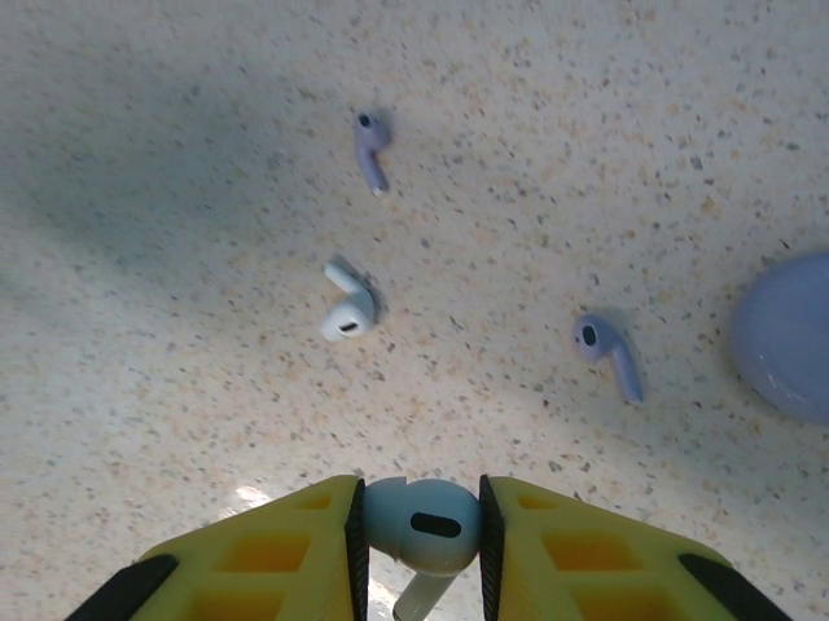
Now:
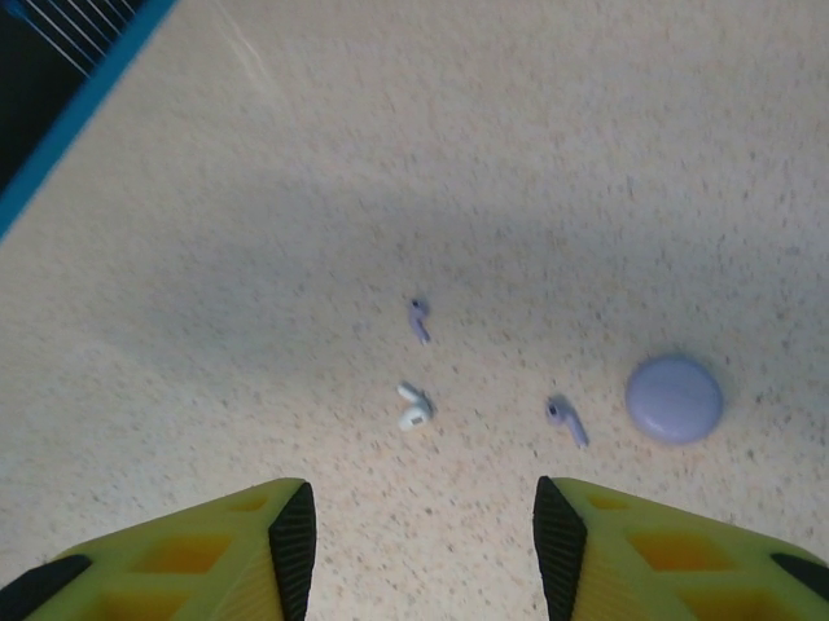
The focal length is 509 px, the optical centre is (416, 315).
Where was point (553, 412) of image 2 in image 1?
[589, 335]
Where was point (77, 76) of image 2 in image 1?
out of view
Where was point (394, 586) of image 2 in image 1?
hidden
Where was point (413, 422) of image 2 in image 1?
[343, 329]
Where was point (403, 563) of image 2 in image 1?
hidden
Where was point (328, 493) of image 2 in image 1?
[212, 425]
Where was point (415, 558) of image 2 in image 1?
hidden
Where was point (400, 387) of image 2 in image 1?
[331, 267]
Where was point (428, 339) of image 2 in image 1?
[384, 187]
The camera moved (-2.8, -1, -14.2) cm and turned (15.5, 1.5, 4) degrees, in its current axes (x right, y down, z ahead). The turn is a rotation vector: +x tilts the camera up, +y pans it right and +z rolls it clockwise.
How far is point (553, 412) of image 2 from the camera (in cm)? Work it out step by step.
Match in image 1: (589, 335)
Lens distortion: small
With the camera's turn undone = (589, 335) rotated by (-15.5, -1.5, -4) degrees = (588, 465)
Parallax in y = 465 - 412 = 53 px
Pixels from centre = 465 - 315 = 150 px
Depth = (focal length * move down - pixels from centre * move ahead) / parallax = (509 * (-1) - 150 * (-14.2)) / 53 = (-509 - (-2130)) / 53 = 1621 / 53 = 30.6 cm
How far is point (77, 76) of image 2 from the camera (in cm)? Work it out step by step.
Match in image 1: out of view, so can't triangulate
Estimated depth ~ 63.9 cm
